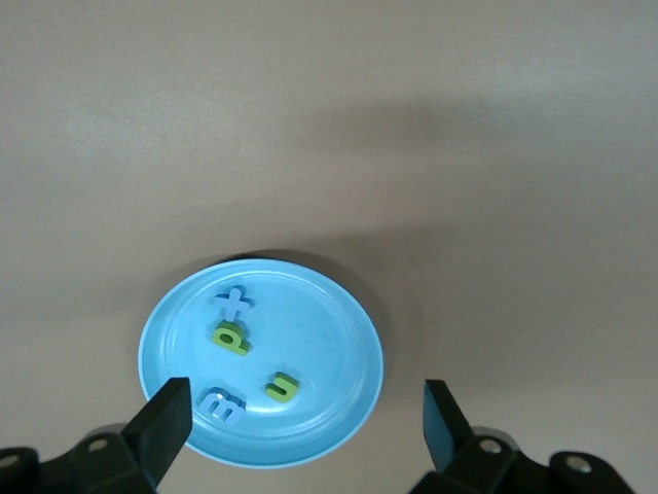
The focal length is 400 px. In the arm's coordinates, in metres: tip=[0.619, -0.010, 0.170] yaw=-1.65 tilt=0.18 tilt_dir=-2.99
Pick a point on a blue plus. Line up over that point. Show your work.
Blue plus: pixel (233, 304)
Spot straight below the gripper: (310, 278)
Gap right in the image ~ -0.062 m
Gap up in the image ~ -0.022 m
Image right, in the arm's axes = (cos(yaw), sin(yaw)) = (cos(-1.65), sin(-1.65)) = (-0.079, -0.997)
Image up, in the arm's axes = (-sin(yaw), cos(yaw)) = (0.997, -0.079)
Move = gap right * image right + gap up * image up = -0.062 * (-0.079, -0.997) + (-0.022) * (0.997, -0.079) = (-0.017, 0.064) m
New position = tip + move = (0.619, -0.010) + (-0.017, 0.064) = (0.602, 0.054) m
Length of the move = sqrt((-0.017)**2 + 0.064**2) = 0.066 m
Lined up before the move (within 0.02 m)? 0.066 >= 0.02, so no
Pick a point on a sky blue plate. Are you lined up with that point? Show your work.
Sky blue plate: pixel (309, 334)
Spot straight below the gripper: (310, 278)
Gap right in the image ~ -0.003 m
Gap up in the image ~ -0.056 m
Image right, in the arm's axes = (cos(yaw), sin(yaw)) = (cos(-1.65), sin(-1.65)) = (-0.079, -0.997)
Image up, in the arm's axes = (-sin(yaw), cos(yaw)) = (0.997, -0.079)
Move = gap right * image right + gap up * image up = -0.003 * (-0.079, -0.997) + (-0.056) * (0.997, -0.079) = (-0.056, 0.007) m
New position = tip + move = (0.619, -0.010) + (-0.056, 0.007) = (0.563, -0.003) m
Length of the move = sqrt((-0.056)**2 + 0.007**2) = 0.056 m
Lined up (within 0.02 m)? 0.056 >= 0.02, so no
